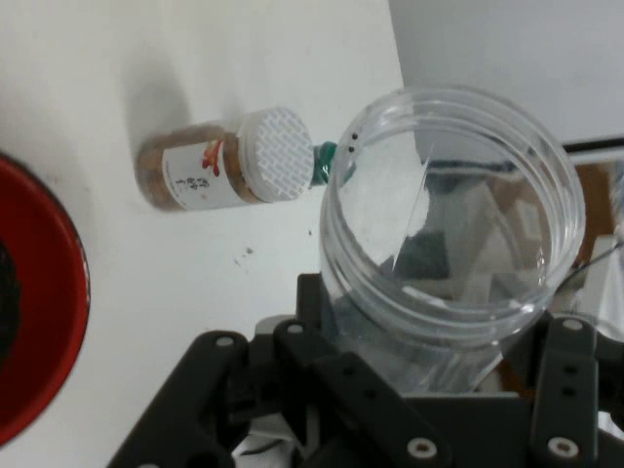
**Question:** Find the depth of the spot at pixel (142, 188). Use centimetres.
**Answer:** It's about 44.1 centimetres away.

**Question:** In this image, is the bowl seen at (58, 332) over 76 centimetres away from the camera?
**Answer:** No.

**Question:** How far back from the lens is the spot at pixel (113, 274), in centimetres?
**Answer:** 42.2 centimetres or so.

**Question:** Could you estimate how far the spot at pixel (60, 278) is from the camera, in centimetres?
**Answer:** 33.4 centimetres from the camera.

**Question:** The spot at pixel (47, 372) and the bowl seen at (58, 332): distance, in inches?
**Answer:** Just about 0.9 inches.

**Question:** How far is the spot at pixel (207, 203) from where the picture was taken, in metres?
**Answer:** Somewhere near 0.421 metres.

